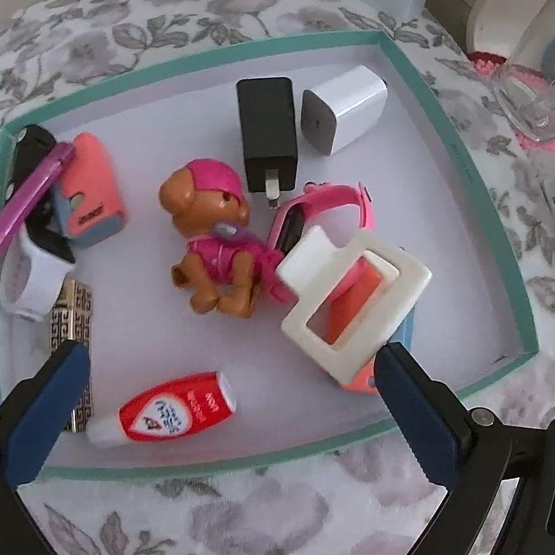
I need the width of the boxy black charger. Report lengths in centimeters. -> 2.6 centimeters
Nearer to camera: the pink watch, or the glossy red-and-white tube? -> The glossy red-and-white tube
